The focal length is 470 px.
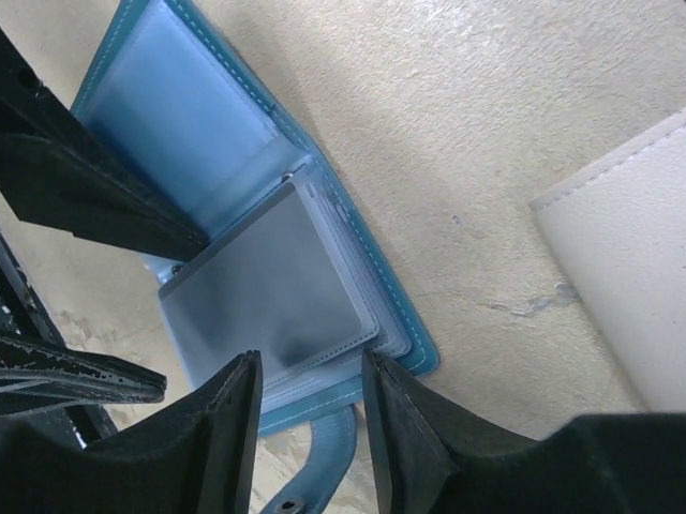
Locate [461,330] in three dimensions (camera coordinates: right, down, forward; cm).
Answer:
(3.7, 2.3, 14.7)

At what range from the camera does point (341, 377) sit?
0.159m

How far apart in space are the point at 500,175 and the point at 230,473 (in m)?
0.103

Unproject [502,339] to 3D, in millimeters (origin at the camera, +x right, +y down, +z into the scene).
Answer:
(48, 25, 141)

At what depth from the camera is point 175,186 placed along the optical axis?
6.73 inches

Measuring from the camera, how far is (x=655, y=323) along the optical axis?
10.3 cm

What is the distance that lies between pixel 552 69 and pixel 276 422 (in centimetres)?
14.8

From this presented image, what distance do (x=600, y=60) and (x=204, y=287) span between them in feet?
0.477

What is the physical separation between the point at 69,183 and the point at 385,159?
10.7 cm

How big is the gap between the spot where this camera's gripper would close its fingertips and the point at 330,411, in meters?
0.030

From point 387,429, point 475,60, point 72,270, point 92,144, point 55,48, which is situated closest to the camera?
point 387,429

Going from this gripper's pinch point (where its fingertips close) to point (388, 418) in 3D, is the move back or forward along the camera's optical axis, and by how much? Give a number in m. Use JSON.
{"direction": "back", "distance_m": 0.046}

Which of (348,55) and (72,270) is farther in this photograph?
(72,270)

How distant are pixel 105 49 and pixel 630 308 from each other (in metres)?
0.176

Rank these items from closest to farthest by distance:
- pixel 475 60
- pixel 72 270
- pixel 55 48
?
pixel 475 60 < pixel 55 48 < pixel 72 270

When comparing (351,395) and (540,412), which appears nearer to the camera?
(540,412)

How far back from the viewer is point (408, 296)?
0.154 metres

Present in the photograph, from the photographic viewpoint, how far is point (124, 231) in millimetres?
173

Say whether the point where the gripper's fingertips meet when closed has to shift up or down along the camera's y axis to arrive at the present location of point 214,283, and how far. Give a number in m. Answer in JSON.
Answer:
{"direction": "up", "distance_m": 0.028}

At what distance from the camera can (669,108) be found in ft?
0.369

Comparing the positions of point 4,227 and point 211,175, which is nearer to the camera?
point 211,175

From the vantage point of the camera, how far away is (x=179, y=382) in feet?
0.723

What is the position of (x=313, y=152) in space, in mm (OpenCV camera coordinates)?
(-10, -35, 156)

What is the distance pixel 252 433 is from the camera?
0.384 feet

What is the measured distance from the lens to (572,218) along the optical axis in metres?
0.109

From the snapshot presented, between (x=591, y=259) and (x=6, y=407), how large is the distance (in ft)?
0.580

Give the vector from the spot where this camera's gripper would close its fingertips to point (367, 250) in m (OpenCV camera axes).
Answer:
(0.018, -0.040, 0.008)
